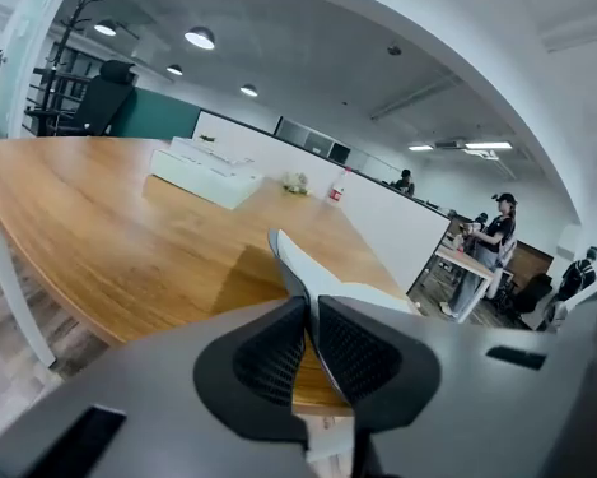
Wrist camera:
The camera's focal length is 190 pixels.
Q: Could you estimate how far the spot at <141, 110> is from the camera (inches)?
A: Roughly 35 inches.
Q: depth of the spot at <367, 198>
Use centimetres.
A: That's 105 centimetres.
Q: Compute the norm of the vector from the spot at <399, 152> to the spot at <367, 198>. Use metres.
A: Around 5.23 metres.
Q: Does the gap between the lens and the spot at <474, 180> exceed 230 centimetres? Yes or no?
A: yes
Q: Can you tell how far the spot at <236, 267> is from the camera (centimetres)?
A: 27 centimetres.
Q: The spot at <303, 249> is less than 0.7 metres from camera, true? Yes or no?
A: yes
